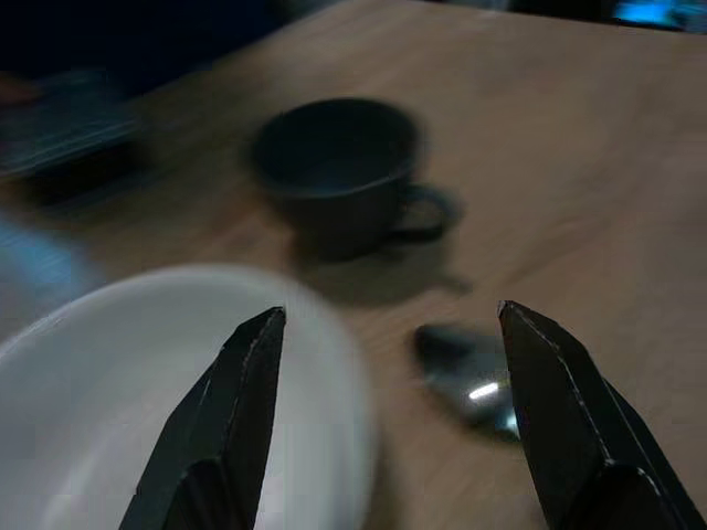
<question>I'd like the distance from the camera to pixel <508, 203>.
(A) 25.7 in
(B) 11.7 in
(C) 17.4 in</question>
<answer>B</answer>
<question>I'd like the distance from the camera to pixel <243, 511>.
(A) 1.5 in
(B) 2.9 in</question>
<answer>B</answer>
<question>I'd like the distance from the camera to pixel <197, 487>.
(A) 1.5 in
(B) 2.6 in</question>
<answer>B</answer>
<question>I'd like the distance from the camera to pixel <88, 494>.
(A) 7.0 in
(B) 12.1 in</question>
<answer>A</answer>
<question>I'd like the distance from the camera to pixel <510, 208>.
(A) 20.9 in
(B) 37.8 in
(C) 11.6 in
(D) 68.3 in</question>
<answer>C</answer>
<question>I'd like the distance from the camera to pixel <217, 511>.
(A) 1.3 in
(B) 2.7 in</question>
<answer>B</answer>
